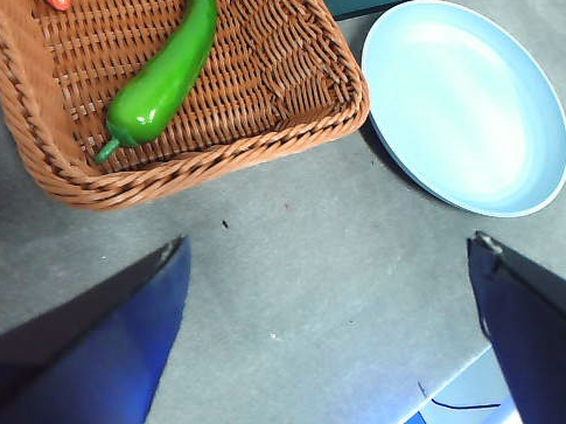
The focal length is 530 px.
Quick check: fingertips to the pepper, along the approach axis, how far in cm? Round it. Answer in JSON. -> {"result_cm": 19}
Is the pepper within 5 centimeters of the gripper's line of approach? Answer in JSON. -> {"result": false}
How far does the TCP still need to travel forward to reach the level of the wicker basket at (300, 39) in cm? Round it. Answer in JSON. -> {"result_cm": 24}
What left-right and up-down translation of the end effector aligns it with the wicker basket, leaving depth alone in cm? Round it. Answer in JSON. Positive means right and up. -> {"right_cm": -2, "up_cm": 1}
